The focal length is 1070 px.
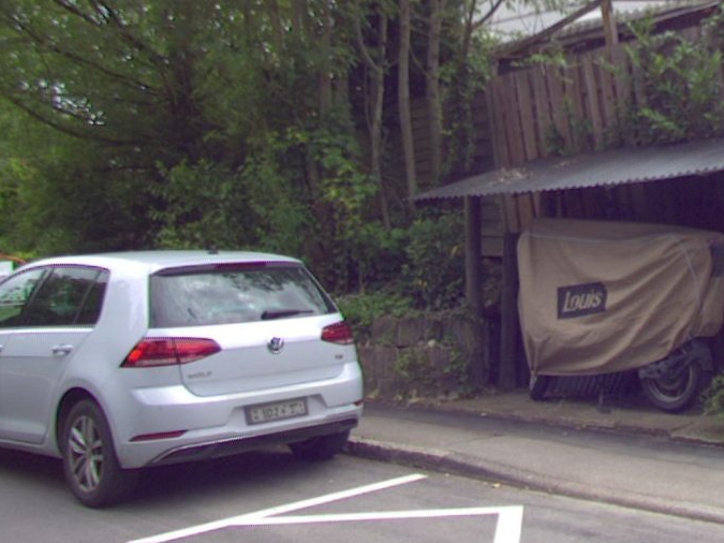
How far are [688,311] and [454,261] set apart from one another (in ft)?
11.2

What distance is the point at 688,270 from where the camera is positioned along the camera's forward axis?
7652 mm

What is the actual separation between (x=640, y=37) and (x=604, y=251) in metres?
2.96

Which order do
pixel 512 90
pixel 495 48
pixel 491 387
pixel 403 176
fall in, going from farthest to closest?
pixel 403 176, pixel 495 48, pixel 512 90, pixel 491 387

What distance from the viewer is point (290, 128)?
11.9m

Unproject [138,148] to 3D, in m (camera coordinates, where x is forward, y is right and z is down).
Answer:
(16.17, -3.06, -1.71)

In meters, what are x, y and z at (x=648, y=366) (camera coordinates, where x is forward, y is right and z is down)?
(7.91, 2.15, 0.71)

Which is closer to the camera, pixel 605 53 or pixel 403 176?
pixel 605 53

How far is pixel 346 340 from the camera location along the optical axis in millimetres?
7178

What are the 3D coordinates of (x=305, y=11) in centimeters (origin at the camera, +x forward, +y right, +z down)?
(1230, -60, -283)

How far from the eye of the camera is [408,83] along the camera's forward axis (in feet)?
38.1

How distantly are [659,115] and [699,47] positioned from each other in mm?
706

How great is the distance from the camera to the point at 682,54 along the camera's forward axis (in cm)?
913

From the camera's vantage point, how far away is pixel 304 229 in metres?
12.0

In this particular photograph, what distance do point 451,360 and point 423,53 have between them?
14.4 ft

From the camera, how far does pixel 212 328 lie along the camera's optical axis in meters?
6.54

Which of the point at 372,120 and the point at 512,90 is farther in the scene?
the point at 372,120

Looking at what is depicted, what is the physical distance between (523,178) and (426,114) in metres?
3.56

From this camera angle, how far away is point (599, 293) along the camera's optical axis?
8286mm

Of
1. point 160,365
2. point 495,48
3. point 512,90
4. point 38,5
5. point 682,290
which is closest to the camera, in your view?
point 160,365

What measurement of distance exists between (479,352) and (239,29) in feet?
22.1

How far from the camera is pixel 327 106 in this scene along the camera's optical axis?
38.3ft

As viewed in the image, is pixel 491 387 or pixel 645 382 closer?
pixel 645 382
